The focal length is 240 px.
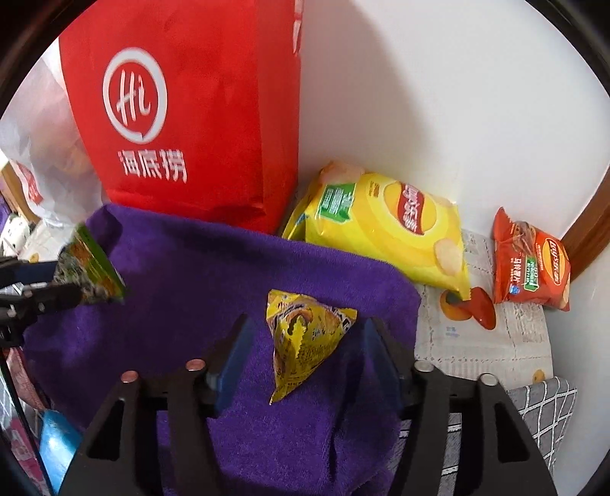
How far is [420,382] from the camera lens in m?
0.067

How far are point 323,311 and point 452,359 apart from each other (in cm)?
13.5

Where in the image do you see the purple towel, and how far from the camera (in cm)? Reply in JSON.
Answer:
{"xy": [183, 275], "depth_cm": 18.8}

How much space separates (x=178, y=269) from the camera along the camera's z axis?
19.1cm

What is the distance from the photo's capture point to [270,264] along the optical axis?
0.618 ft

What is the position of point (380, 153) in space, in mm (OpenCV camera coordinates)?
(76, -114, 227)

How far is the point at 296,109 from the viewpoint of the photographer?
182mm

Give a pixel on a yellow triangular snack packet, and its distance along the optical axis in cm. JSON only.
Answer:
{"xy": [301, 343], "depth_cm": 11.1}

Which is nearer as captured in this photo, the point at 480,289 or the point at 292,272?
the point at 292,272

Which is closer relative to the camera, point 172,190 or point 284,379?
point 284,379

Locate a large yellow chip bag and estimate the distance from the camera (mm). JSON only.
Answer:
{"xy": [381, 225], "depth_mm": 194}

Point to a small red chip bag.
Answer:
(530, 263)

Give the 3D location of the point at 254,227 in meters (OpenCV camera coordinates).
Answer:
(-0.046, -0.027, 0.190)

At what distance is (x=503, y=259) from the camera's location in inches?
8.21

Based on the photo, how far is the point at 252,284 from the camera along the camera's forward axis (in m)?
0.187

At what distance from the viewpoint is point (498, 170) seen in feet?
0.645

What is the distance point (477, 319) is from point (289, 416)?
0.655 feet

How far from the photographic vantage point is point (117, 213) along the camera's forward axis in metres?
0.197

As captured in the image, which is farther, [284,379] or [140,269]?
[140,269]

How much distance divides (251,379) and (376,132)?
24.8 cm

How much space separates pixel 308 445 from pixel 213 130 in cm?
20.8

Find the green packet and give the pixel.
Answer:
(90,271)
